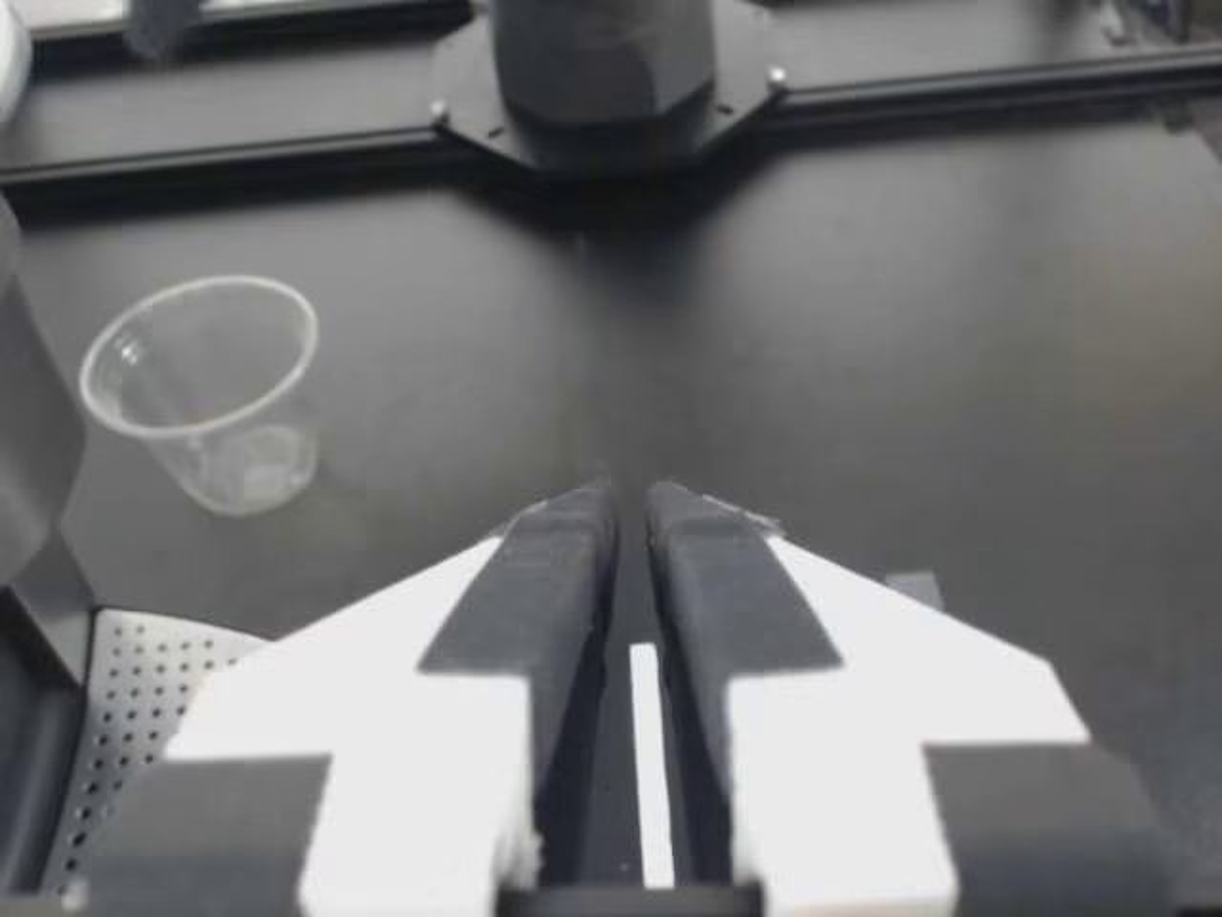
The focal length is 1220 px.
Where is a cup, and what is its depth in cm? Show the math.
Position in the image: (197, 371)
Edge pixels: (199, 279), (199, 503)
Apparent size = 503 - 279 = 224 px
Actual size: about 9.5 cm
Depth = focal length * actual size / apparent size = 1220 * 9.5 / 224 = 51.7 cm
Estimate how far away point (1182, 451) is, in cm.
49.7
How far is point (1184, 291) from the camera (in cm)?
56.0
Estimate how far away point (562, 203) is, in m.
0.64
